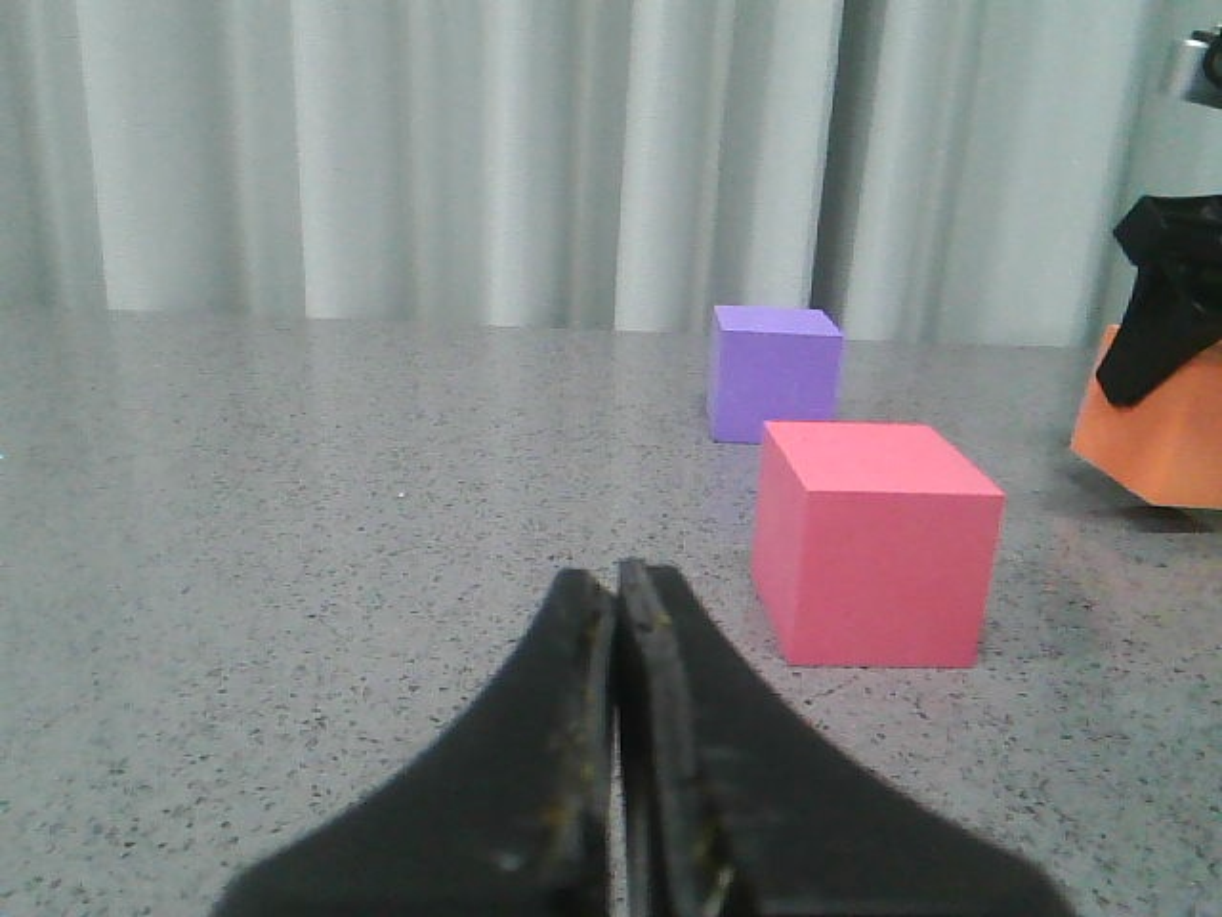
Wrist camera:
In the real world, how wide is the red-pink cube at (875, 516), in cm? 8.1 cm
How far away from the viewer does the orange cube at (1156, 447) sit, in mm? 397 mm
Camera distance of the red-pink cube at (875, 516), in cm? 28.1 cm
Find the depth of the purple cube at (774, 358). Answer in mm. 473 mm
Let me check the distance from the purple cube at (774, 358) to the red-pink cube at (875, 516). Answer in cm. 20.0 cm
